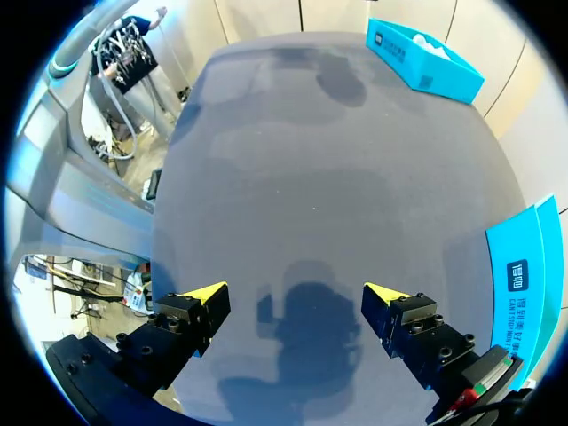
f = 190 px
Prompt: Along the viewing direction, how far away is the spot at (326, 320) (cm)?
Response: 21.9 centimeters

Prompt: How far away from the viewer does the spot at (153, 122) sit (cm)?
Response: 107.5 centimeters

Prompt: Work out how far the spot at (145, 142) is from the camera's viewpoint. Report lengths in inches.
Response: 59.2 inches

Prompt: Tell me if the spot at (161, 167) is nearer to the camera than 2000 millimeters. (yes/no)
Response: yes

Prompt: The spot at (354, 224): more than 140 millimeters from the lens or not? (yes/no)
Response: yes

